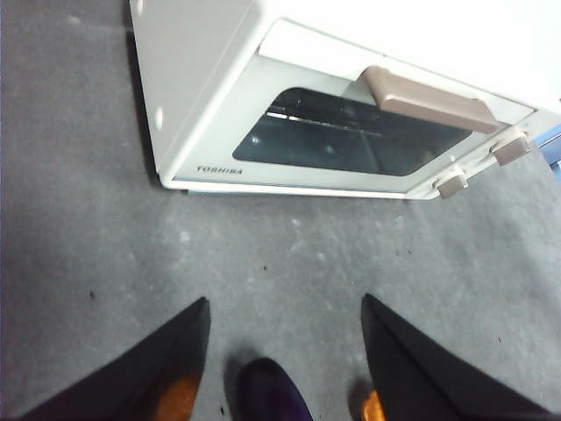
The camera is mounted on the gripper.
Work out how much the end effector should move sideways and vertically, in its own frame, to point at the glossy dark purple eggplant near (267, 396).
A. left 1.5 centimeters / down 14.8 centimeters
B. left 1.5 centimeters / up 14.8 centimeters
A. left 1.5 centimeters / down 14.8 centimeters
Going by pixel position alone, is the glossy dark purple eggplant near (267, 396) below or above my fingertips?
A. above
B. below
B. below
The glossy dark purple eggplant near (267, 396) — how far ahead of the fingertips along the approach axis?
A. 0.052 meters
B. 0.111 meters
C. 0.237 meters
B. 0.111 meters
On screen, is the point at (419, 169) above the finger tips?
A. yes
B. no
A. yes
